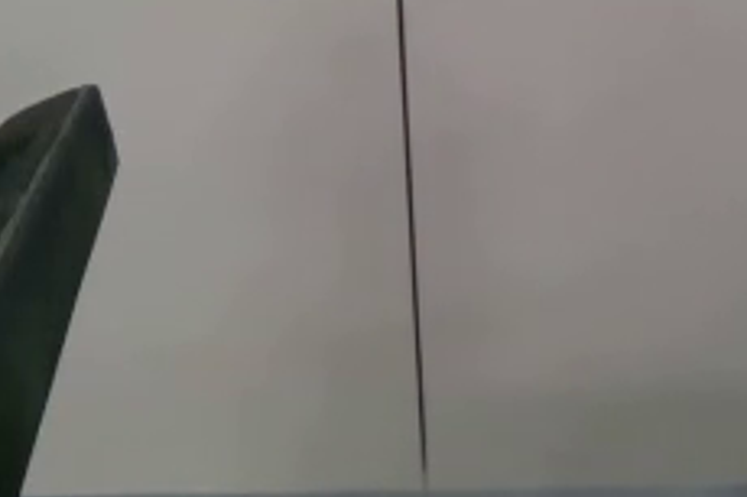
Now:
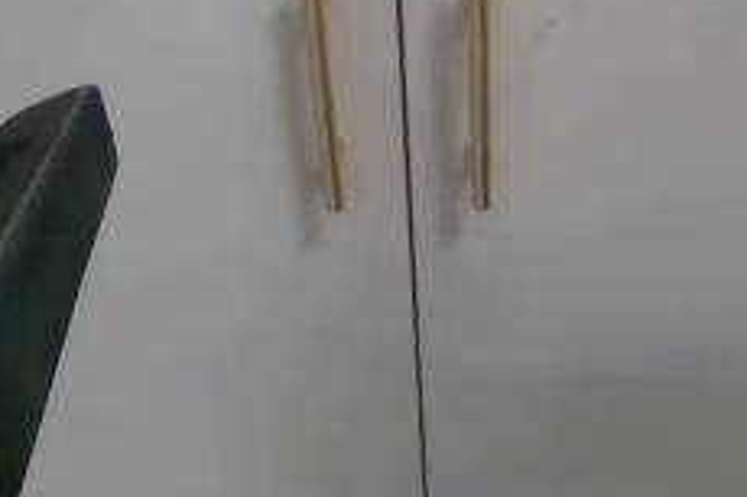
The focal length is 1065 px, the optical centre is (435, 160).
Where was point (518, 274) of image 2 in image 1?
[522, 14]
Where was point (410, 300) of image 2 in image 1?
[397, 49]
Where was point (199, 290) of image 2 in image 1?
[150, 34]
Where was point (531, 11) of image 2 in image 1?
out of view
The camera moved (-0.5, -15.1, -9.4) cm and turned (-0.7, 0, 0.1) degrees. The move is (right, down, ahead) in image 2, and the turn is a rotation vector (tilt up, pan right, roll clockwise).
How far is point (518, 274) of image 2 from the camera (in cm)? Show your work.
Same point in image 1: (522, 14)
Lens distortion: small
Without the rotation = (522, 14) rotated by (0.7, 0, -0.1) degrees = (522, 1)
Parallax in y = 1 − 274 = -273 px
Pixels from centre = 1 − 160 = -159 px
Depth = (focal length × move down − pixels from centre × move ahead) / parallax = (1065 × (-15.1) − (-159) × (-9.4)) / (-273) = (-16081.5 − 1494.6) / (-273) = -17576.1 / (-273) = 64.4 cm
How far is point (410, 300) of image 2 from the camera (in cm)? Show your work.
Same point in image 1: (397, 49)
Lens distortion: small
Without the rotation = (397, 49) rotated by (0.7, 0, -0.1) degrees = (397, 36)
Parallax in y = 36 − 300 = -264 px
Pixels from centre = 36 − 160 = -124 px
Depth = (focal length × move down − pixels from centre × move ahead) / parallax = (1065 × (-15.1) − (-124) × (-9.4)) / (-264) = (-16081.5 − 1165.6) / (-264) = -17247.1 / (-264) = 65.3 cm
